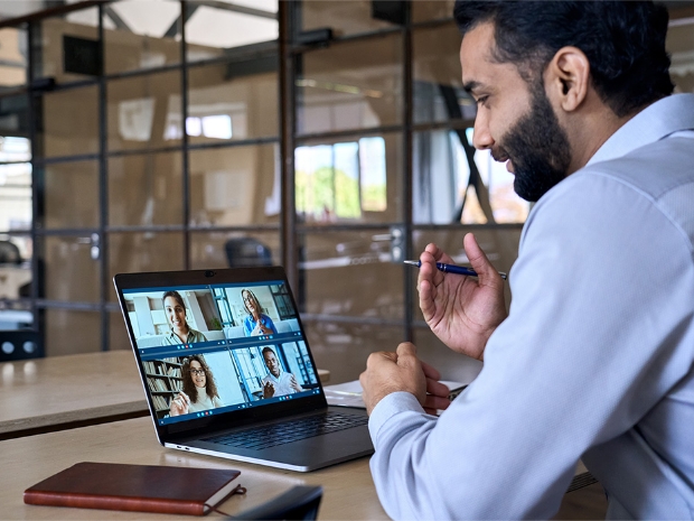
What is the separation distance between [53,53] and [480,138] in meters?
6.00

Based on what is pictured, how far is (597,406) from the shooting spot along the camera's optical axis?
2.81 ft

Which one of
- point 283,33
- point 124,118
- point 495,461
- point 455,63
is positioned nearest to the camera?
point 495,461

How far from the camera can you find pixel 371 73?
15.1 feet

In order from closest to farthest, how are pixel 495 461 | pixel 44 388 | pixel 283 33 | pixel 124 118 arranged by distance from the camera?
1. pixel 495 461
2. pixel 44 388
3. pixel 283 33
4. pixel 124 118

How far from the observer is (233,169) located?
5.34 meters

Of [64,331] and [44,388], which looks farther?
[64,331]

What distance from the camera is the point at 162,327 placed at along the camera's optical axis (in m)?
1.39

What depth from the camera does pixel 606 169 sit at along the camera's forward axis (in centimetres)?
91

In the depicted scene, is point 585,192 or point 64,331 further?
point 64,331

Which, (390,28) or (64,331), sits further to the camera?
(64,331)

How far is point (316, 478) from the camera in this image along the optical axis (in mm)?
1180

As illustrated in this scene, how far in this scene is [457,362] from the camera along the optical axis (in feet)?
13.9

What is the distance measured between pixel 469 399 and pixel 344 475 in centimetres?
35

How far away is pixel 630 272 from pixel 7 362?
1991mm

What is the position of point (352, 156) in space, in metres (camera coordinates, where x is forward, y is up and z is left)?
(4.72, 0.57, -0.03)

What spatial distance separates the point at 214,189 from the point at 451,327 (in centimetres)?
421

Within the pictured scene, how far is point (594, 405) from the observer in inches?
33.7

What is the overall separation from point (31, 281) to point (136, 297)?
18.8 ft

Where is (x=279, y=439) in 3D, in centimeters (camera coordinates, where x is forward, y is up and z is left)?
(134, -28, 10)

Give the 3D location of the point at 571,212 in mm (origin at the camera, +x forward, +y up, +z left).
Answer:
(881, 49, -227)

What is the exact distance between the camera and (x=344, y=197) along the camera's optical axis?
4.78m

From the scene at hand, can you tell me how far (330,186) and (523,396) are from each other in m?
4.02
